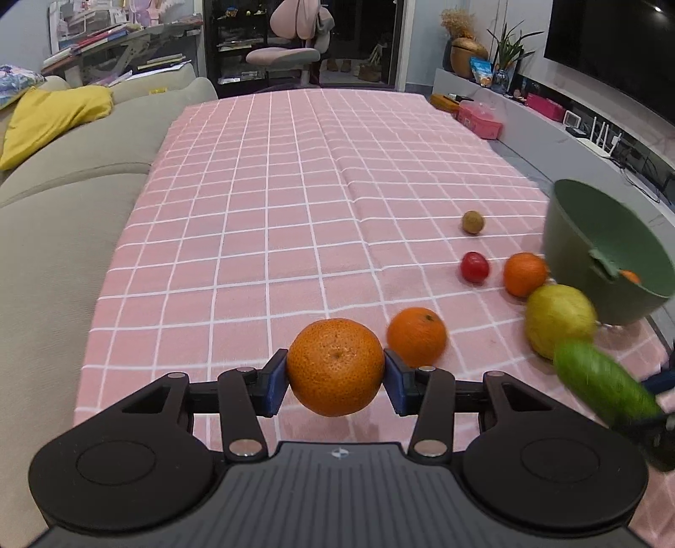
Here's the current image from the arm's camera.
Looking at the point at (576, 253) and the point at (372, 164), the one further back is the point at (372, 164).
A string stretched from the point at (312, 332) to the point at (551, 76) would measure 232.8 centimetres.
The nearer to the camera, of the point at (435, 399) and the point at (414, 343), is the point at (435, 399).
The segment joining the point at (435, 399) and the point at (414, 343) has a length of 12.7 centimetres.
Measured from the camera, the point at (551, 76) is 138.8 centimetres away.
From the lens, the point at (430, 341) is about 20.5 centimetres away.
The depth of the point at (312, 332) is 13.6 centimetres.
